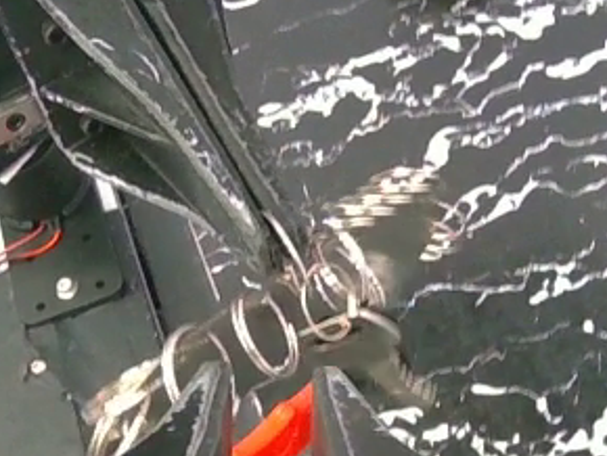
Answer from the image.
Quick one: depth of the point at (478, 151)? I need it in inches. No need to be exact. 22 in
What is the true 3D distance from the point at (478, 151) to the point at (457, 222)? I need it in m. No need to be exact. 0.06 m
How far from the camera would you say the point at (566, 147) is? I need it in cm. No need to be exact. 55 cm
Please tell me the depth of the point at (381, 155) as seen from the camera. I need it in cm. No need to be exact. 57 cm
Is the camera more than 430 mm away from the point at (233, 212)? no
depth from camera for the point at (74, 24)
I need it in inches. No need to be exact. 7 in
